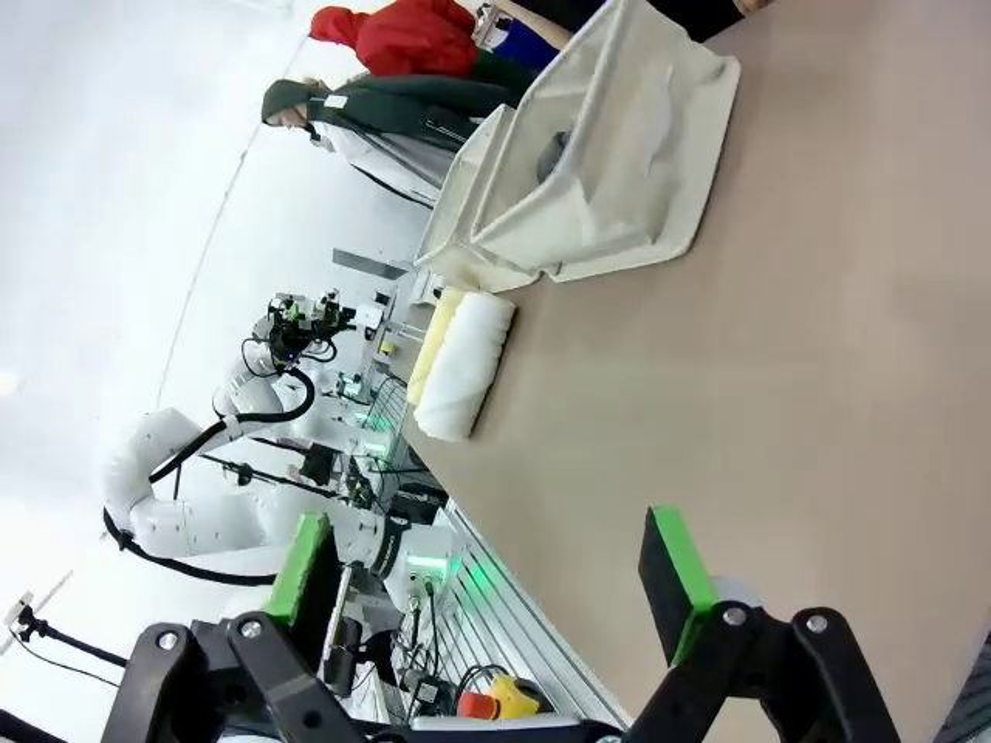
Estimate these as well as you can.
Question: Next: overall length of the white towel at (466,362). Measure in centimeters. Answer in a sentence.
Answer: End to end, the white towel at (466,362) spans about 20.5 cm.

Question: Does a 4.5 cm opening suffice to grasp the white towel at (466,362) across its width? Yes or no?
Answer: No.

